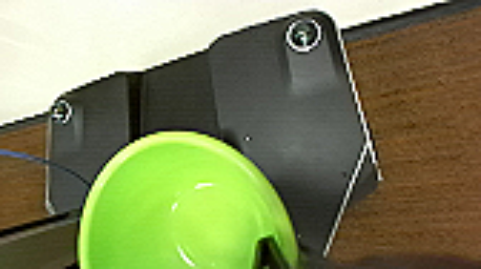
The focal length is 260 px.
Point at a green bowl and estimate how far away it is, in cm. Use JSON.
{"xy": [187, 204], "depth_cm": 17.6}
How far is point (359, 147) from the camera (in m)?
0.37
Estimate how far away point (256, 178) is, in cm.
14.0
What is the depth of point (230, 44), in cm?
46.8
